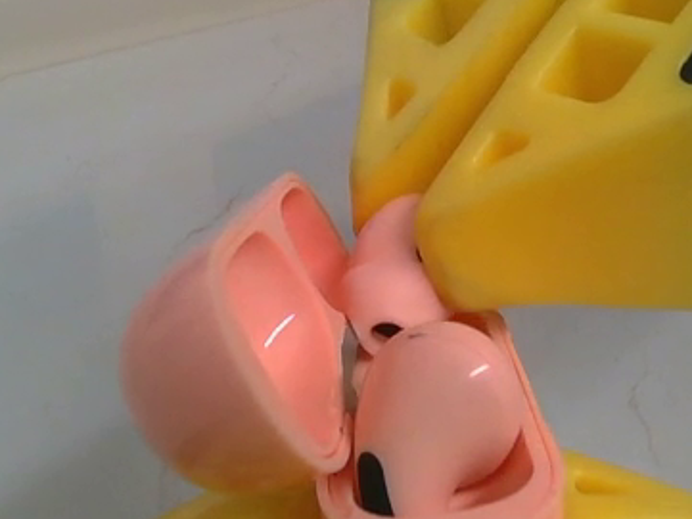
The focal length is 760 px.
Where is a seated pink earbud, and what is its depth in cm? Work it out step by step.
Pixel: (443, 405)
Edges: (355, 419), (520, 419)
Size in pixels = 520 - 355 = 165 px
True size: about 1.4 cm
Distance from the camera = focal length * true size / size in pixels = 760 * 1.4 / 165 = 6.4 cm
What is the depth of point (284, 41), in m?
0.594
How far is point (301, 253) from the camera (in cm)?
9.1
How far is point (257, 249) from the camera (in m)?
0.074
